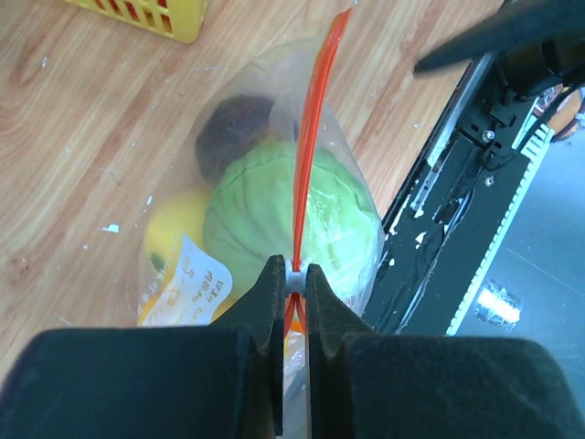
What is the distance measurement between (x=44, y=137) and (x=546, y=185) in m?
0.541

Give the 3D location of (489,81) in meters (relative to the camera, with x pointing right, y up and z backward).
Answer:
(0.218, 0.160, -0.403)

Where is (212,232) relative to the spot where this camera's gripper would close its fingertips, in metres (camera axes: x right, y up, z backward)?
(-0.041, 0.014, -0.026)

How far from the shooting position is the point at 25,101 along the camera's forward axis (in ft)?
1.029

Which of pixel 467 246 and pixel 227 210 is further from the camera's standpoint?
pixel 467 246

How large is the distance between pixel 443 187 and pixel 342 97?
15.1 cm

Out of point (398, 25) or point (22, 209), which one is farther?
point (398, 25)

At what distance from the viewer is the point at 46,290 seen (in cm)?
31.7

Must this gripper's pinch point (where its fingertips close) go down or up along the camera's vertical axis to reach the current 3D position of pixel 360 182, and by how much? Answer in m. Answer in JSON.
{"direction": "up", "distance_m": 0.040}

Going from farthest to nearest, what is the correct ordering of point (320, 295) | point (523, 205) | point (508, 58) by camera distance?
point (523, 205) > point (508, 58) > point (320, 295)

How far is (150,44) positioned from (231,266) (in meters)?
0.275

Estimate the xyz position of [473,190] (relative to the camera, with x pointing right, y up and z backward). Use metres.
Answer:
(0.199, 0.036, -0.404)

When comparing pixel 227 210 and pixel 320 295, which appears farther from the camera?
pixel 227 210

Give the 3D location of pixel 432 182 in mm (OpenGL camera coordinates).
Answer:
(151, 45, -399)

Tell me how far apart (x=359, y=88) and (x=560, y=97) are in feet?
0.846

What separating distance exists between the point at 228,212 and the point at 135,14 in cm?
24.9

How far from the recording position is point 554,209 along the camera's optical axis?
42.9 cm

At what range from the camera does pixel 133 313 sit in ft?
1.089

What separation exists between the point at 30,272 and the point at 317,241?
0.951 feet

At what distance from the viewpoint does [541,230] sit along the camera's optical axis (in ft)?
1.396

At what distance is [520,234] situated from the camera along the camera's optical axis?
1.377 ft

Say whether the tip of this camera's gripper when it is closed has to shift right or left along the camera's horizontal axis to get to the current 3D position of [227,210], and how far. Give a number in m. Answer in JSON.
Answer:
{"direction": "left", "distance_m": 0.033}

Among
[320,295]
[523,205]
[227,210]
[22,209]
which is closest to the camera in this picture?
[320,295]

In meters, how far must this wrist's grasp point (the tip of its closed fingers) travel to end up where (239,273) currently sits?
0.032

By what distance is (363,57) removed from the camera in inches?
15.01

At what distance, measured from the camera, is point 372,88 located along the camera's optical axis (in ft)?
1.257

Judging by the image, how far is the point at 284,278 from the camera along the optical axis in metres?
0.120
